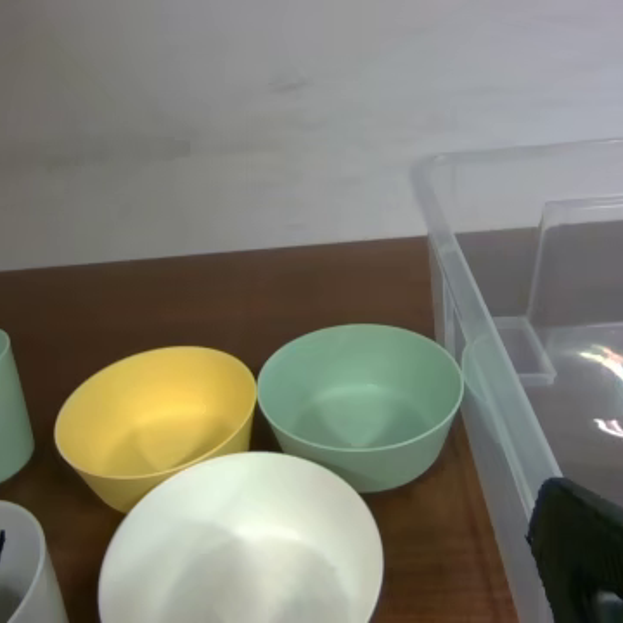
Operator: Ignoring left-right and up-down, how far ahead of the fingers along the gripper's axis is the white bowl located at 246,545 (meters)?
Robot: 0.132
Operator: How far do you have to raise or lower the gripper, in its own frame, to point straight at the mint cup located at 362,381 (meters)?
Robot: down 0.141
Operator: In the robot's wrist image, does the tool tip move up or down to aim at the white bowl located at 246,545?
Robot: down
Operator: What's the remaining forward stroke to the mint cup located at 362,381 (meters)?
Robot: 0.257
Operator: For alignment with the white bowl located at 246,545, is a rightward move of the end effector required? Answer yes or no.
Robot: no
